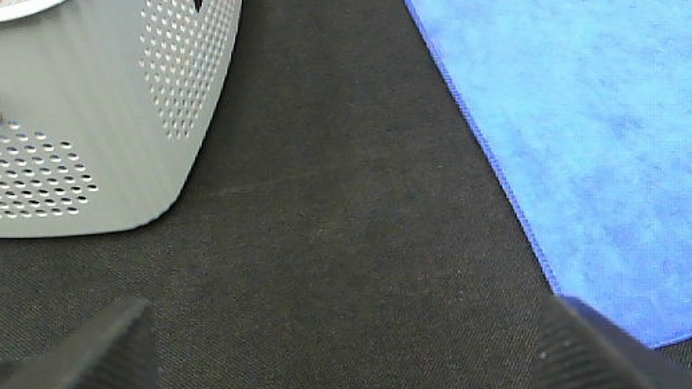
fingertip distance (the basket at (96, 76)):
28.5cm
